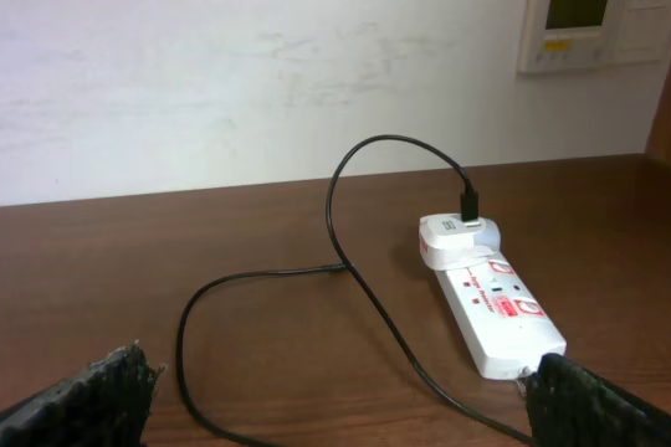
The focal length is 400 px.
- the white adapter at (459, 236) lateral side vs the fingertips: right
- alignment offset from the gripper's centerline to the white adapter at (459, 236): right 10 cm / down 9 cm
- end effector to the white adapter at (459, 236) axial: 25 cm
